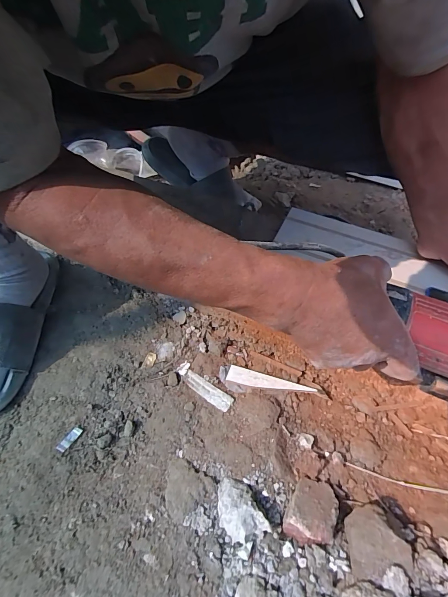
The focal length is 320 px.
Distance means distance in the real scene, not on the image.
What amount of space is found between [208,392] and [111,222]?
270 millimetres

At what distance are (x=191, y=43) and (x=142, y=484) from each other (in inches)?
15.47

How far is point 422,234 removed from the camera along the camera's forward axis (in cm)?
38.4

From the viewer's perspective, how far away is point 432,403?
1.313 feet

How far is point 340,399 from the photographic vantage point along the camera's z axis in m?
0.413

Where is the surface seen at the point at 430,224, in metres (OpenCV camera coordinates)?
(0.237, -0.084, 0.365)

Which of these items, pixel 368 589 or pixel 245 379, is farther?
pixel 245 379

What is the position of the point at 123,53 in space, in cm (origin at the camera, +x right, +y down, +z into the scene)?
(-6.8, -16.4, 21.3)

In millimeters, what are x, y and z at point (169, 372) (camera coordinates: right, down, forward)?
(-74, 102, 434)

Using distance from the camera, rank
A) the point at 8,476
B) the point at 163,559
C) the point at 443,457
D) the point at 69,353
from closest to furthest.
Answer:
the point at 163,559, the point at 8,476, the point at 443,457, the point at 69,353

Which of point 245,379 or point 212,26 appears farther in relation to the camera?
point 245,379

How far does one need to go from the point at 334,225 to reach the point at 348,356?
0.276 metres

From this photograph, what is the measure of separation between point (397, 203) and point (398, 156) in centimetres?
43.4

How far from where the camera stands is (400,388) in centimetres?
41.1

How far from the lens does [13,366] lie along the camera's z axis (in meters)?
0.390

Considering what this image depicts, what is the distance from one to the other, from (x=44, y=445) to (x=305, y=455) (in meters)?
0.293

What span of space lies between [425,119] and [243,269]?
0.244 metres

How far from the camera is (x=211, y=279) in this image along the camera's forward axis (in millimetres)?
223

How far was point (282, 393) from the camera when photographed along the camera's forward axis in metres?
0.409

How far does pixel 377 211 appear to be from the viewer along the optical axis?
0.683 metres

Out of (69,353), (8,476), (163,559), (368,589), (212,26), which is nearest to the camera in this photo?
(212,26)

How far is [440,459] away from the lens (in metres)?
0.363

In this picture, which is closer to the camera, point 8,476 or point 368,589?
point 368,589
